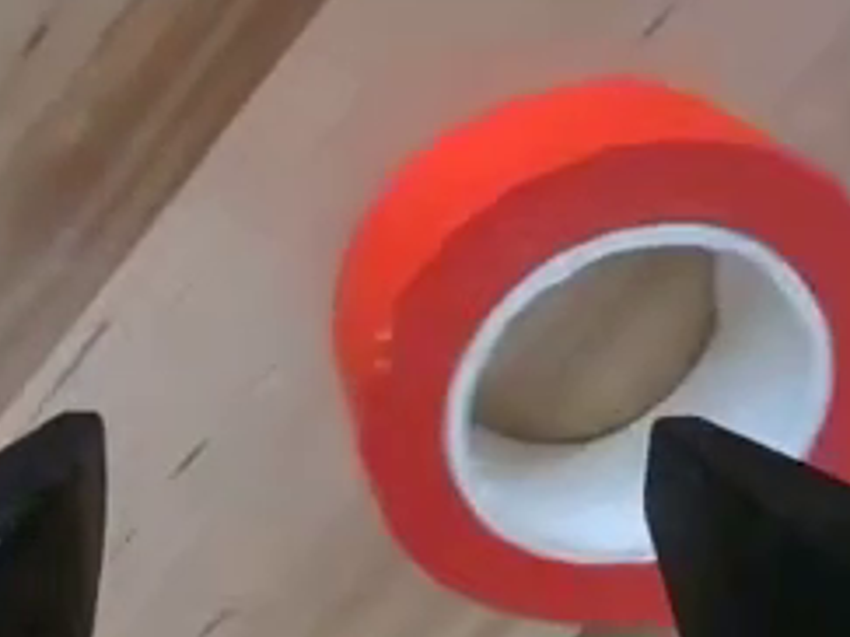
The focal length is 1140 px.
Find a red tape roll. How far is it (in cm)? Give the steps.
Position in the image: (603, 169)
Opposite edges: (381, 505), (827, 179)
Apparent size = sqrt((827 - 381)**2 + (505 - 179)**2) = 552 px
Physical size ~ 6.0 cm
Distance from the camera = focal length * physical size / apparent size = 1140 * 6.0 / 552 = 12.4 cm
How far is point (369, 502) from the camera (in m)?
0.159
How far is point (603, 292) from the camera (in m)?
0.149
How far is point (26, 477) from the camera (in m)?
0.088
